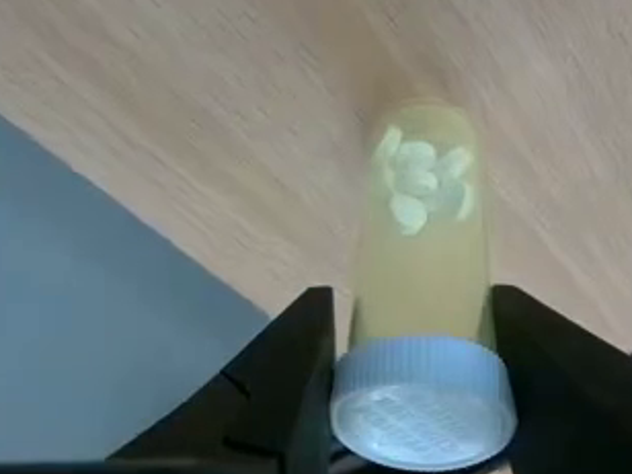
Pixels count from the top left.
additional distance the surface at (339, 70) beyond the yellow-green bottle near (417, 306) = 29 mm
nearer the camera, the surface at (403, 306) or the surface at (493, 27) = The surface at (403, 306)
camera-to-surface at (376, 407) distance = 85 mm
